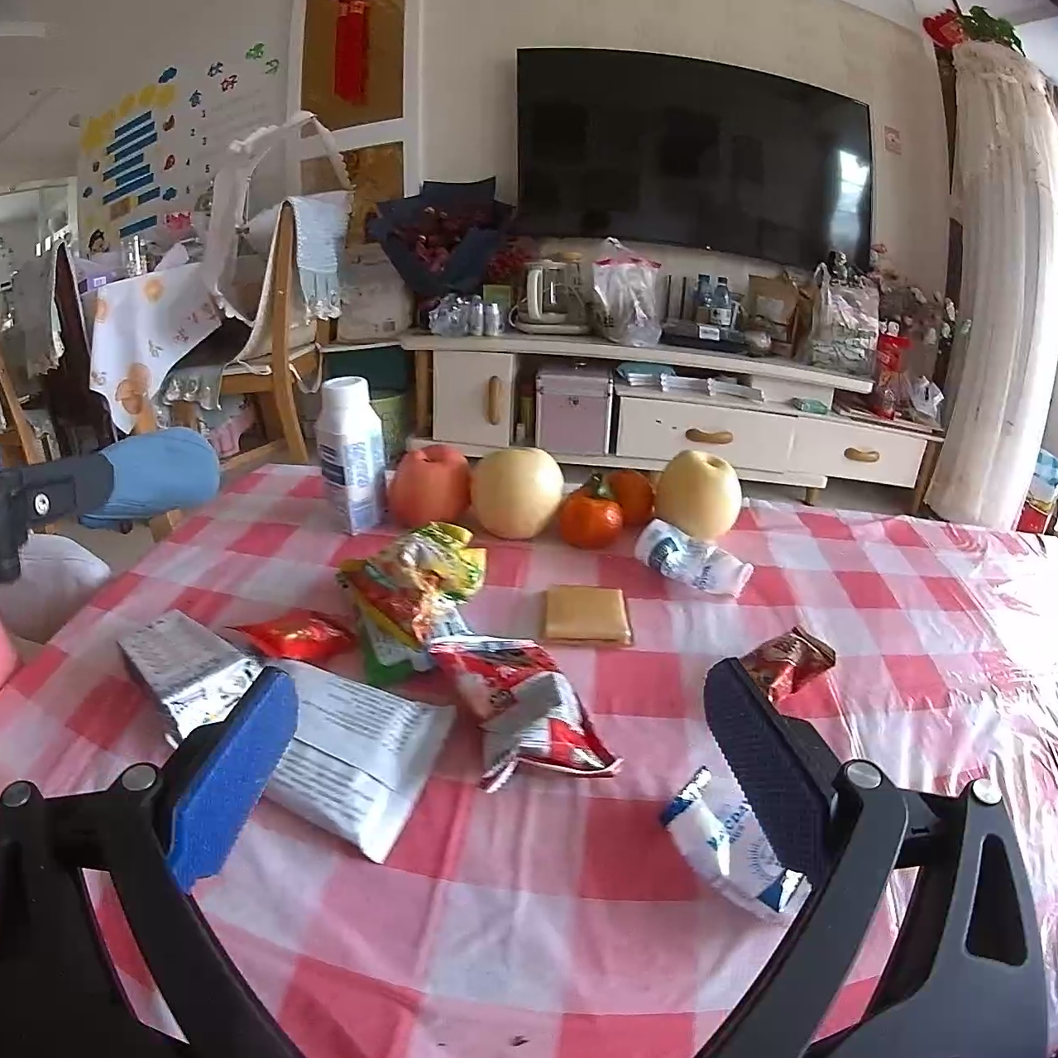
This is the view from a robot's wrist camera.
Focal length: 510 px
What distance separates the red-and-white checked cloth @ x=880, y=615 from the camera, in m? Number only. 0.328
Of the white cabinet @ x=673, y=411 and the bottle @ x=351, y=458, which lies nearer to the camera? bottle
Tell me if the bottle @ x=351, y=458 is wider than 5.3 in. No
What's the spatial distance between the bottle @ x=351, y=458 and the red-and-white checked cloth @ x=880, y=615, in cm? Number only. 46.6
